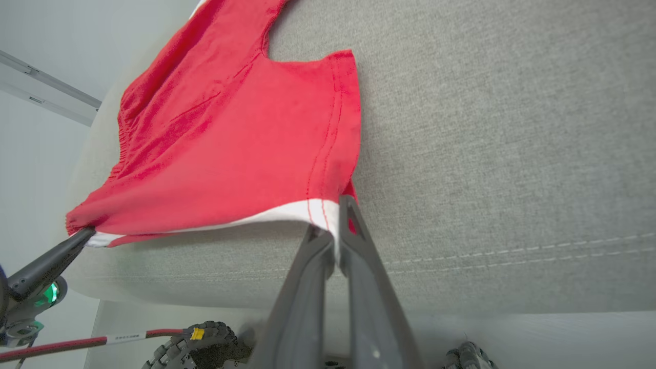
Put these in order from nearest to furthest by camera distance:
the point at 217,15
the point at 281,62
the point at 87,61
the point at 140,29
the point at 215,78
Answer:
the point at 281,62 → the point at 215,78 → the point at 217,15 → the point at 140,29 → the point at 87,61

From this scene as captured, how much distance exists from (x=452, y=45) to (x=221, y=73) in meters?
0.20

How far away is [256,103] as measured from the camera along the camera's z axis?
204 mm

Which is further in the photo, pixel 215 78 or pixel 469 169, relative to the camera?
pixel 215 78

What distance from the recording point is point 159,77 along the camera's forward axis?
0.30m

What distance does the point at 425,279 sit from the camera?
0.14 metres

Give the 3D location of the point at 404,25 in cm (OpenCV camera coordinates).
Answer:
(5.3, -11.0, 17.5)

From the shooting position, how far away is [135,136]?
0.953 feet

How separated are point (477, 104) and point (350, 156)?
0.08m

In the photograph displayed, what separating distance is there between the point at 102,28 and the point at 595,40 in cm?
118.5

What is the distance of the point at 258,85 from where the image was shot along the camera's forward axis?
0.690ft

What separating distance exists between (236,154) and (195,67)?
15.1 centimetres

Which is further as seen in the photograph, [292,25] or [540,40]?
[292,25]

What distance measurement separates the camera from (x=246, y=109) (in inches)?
8.16

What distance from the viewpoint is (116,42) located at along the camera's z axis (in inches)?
33.01

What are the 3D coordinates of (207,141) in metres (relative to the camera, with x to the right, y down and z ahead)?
(-0.103, -0.036, 0.216)

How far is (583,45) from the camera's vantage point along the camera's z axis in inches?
4.76

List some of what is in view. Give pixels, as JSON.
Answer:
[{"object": "red cable", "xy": [77, 342]}, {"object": "white tag", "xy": [125, 337]}]
